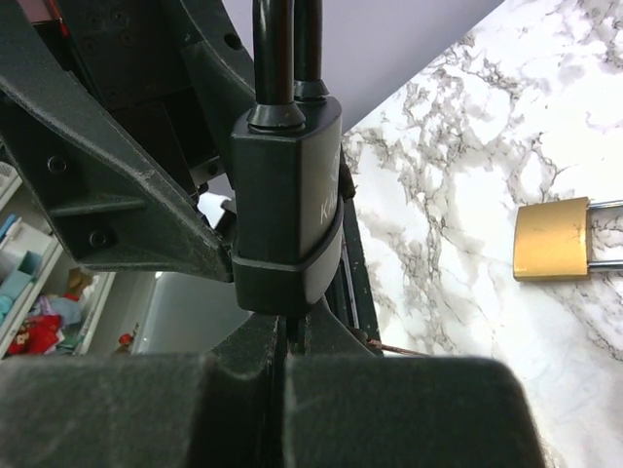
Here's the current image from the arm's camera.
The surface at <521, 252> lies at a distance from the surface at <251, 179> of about 0.28 m.
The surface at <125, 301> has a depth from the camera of 2.35 m.
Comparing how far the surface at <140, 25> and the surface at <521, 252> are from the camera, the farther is the surface at <521, 252>.
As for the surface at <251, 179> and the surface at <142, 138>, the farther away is the surface at <142, 138>.
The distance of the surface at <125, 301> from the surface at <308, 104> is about 2.57 m.
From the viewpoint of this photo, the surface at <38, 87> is 0.11 m away.
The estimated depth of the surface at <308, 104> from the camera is 0.11 m.
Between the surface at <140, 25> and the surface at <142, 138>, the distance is 0.05 m.
